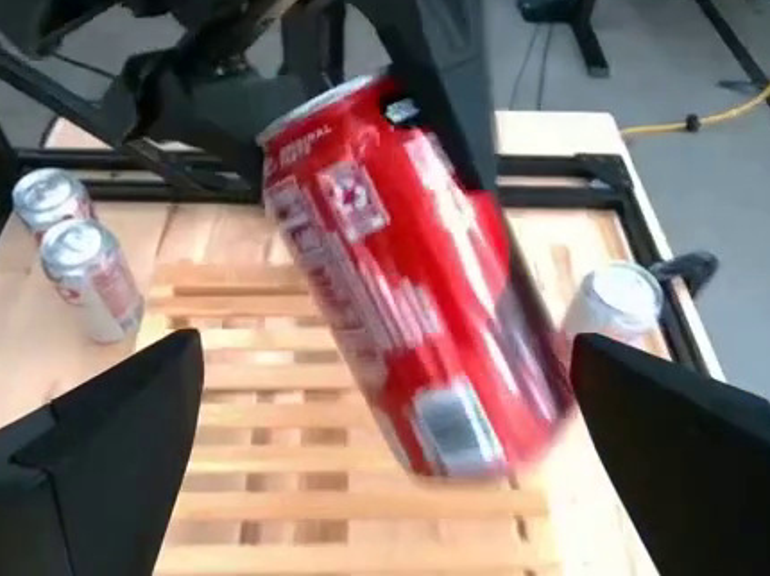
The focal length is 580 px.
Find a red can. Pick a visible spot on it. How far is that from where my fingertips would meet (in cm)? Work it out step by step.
Where the fingertips would meet: pixel (404, 352), depth ≈ 10.9 cm
Red can: pixel (398, 242), depth ≈ 15.9 cm
Ahead = object depth - fingertip depth = 15.9 - 10.9 = 5.0 cm
Right of the fingertips ≈ 0.3 cm
Down from the fingertips ≈ -2.2 cm
Total distance = sqrt(ahead^2 + right^2 + down^2) = sqrt(5.0^2 + 0.3^2 + (-2.2)^2) = 5.5 cm
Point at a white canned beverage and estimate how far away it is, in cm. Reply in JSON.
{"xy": [616, 301], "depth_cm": 47.2}
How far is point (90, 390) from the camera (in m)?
0.078
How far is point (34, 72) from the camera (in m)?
0.584
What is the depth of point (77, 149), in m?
0.732
